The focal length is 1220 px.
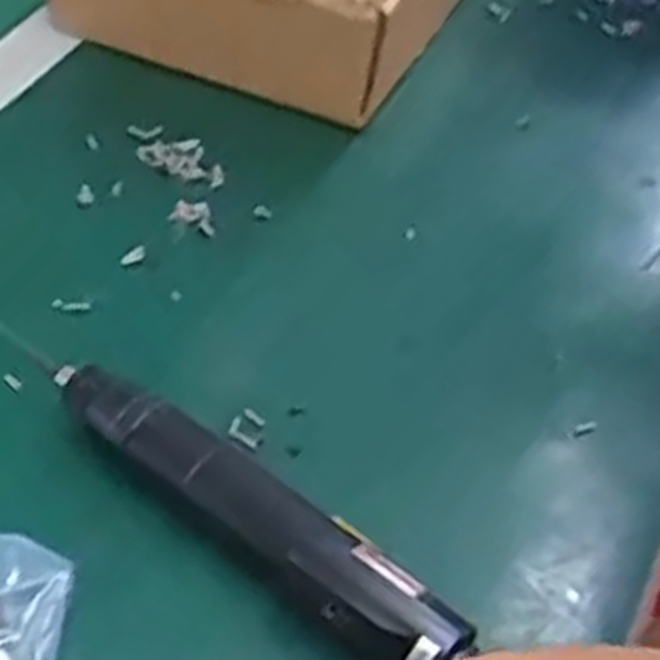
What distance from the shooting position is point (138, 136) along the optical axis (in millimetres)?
654

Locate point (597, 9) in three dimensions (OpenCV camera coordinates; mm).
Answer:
(161, -193, 785)

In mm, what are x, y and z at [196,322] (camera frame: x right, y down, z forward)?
(-62, -3, 564)

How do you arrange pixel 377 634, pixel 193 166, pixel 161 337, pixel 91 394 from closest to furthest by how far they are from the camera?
1. pixel 377 634
2. pixel 91 394
3. pixel 161 337
4. pixel 193 166

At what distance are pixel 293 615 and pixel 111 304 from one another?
19.6 centimetres

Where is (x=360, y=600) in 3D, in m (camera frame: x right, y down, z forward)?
(0.011, 0.095, 0.426)

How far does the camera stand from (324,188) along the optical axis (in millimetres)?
645

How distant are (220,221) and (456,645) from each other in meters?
0.269

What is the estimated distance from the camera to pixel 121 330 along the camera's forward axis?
1.805ft

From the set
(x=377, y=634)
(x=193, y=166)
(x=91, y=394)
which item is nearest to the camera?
(x=377, y=634)

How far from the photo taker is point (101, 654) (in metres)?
0.453

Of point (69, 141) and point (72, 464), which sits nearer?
point (72, 464)

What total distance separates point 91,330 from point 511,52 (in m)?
0.321

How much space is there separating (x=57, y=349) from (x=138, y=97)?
19.3 centimetres

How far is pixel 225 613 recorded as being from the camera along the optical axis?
44.4cm

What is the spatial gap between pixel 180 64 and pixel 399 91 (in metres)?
0.124

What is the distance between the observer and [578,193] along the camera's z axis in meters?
0.655

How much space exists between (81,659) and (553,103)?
0.411 meters

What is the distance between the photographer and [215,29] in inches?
26.50

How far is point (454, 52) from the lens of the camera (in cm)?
73.2

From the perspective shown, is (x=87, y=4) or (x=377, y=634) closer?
(x=377, y=634)

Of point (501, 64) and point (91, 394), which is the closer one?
point (91, 394)

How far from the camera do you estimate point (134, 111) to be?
2.182 ft
